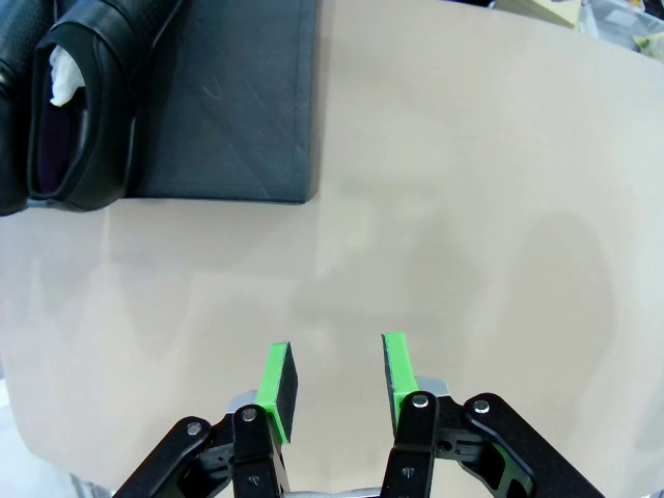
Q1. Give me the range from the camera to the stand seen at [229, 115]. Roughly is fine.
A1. The depth is 26cm.

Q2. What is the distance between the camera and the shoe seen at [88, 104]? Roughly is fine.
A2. Its depth is about 18cm.

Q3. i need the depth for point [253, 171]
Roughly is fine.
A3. Roughly 27cm from the viewpoint.

